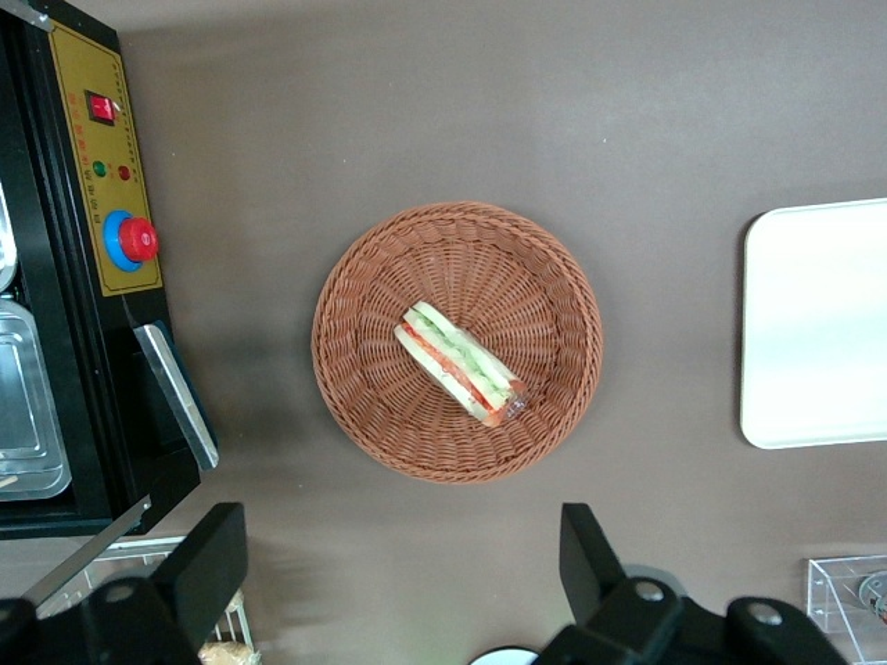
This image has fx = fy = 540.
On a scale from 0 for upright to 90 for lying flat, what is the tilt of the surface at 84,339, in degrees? 33°
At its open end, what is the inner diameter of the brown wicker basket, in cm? 27.3 centimeters
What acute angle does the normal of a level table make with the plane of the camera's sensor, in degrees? 77°
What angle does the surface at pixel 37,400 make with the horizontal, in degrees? 5°
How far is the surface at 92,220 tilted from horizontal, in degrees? 87°
